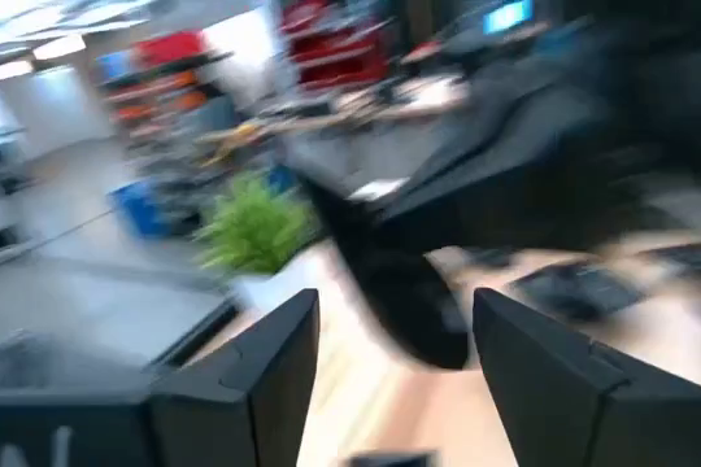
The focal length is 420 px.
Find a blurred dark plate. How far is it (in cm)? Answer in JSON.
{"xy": [413, 311], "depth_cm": 15.1}
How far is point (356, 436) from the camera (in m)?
0.32
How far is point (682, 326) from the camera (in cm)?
33.5
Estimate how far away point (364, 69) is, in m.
4.50
